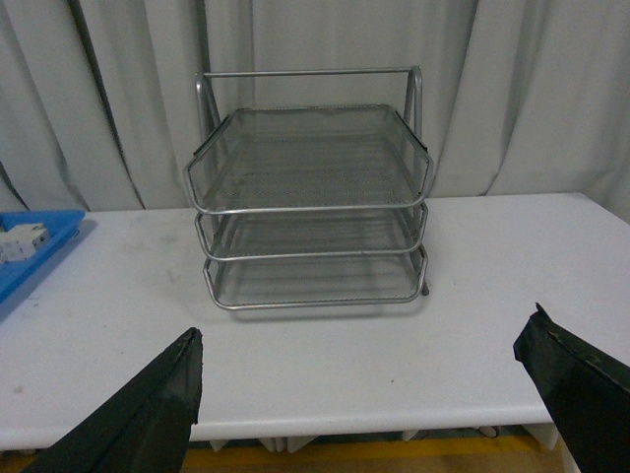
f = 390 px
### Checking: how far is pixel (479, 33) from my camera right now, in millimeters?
Approximately 606 mm

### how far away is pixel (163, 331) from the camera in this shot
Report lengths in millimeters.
Approximately 479 mm

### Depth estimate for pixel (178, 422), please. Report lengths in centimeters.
Approximately 8.4 cm

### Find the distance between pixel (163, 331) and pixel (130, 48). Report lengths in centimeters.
Approximately 43.5 cm

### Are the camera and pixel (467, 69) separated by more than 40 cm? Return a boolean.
True

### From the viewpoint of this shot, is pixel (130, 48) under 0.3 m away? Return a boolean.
False

